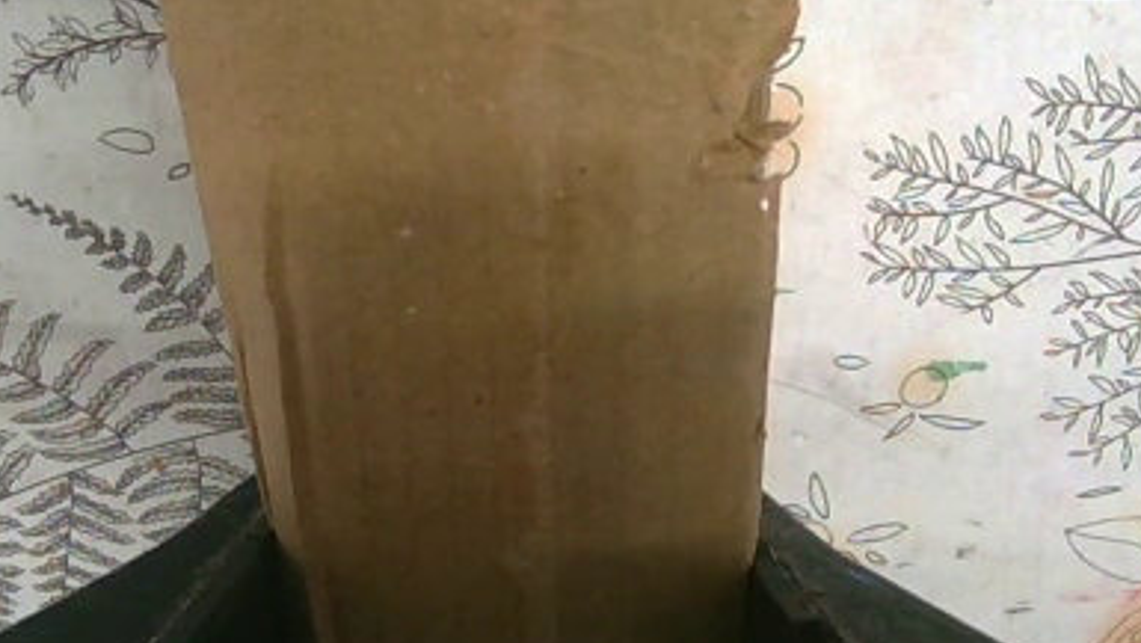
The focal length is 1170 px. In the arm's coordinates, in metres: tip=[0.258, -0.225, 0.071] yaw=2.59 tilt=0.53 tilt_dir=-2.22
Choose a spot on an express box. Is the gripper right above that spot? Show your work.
Express box: at (514, 152)
Where the gripper would land: (508, 480)
Gap right in the image ≈ -0.001 m
Gap up in the image ≈ 0.050 m
Image right, in the arm's axes = (cos(yaw), sin(yaw)) = (cos(2.59), sin(2.59)) = (-0.852, 0.524)
Image up, in the arm's axes = (-sin(yaw), cos(yaw)) = (-0.524, -0.852)
Move = gap right × image right + gap up × image up = -0.001 × (-0.852, 0.524) + 0.050 × (-0.524, -0.852) = (-0.025, -0.043) m
Goal = tip + move = (0.258, -0.225) + (-0.025, -0.043) = (0.233, -0.268) m
Length of the move = √((-0.025)² + (-0.043)²) = 0.050 m
Lined up (within 0.02 m)? 0.050 ≥ 0.02, so no
